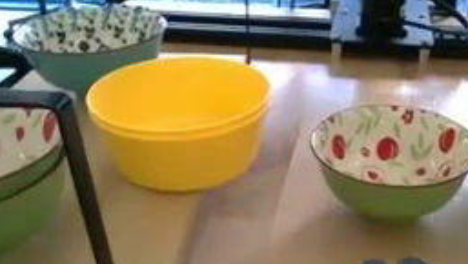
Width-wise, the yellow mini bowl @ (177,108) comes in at ten centimetres.
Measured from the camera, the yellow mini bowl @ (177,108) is forty-four centimetres away.
